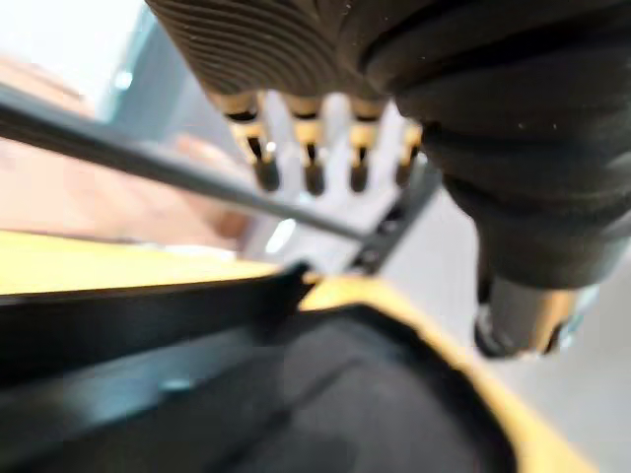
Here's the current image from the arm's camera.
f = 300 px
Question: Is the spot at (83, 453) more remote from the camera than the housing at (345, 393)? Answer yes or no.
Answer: No.

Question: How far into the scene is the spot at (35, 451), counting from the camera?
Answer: 8 cm.

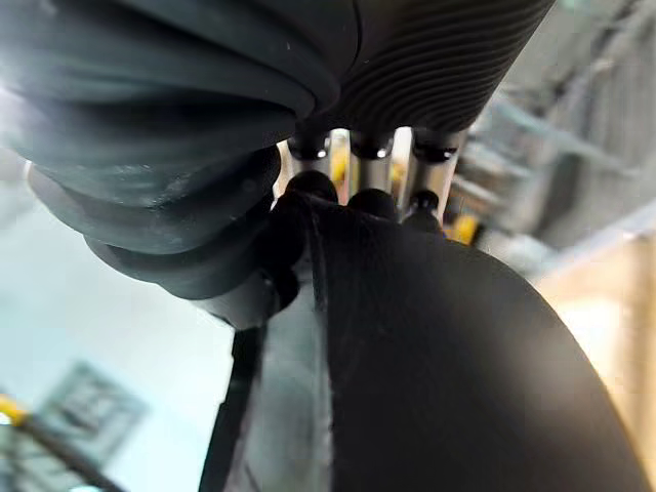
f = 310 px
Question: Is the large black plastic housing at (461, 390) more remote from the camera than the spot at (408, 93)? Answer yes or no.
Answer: No.

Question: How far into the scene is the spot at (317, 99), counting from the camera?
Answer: 6 cm.

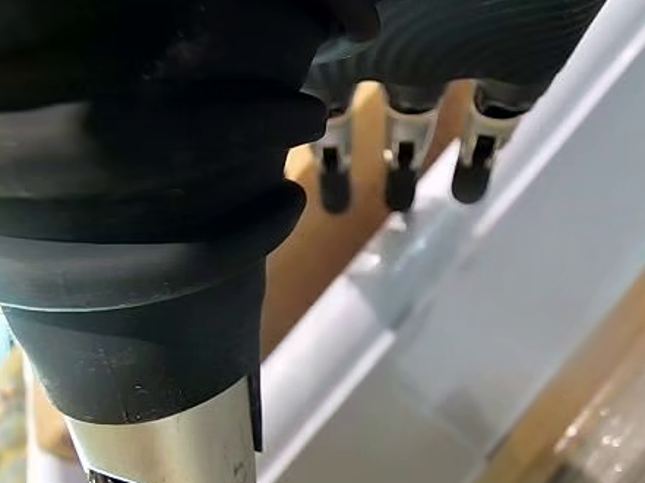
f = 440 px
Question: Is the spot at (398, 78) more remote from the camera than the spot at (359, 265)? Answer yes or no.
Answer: No.

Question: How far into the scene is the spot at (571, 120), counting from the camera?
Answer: 16 cm.

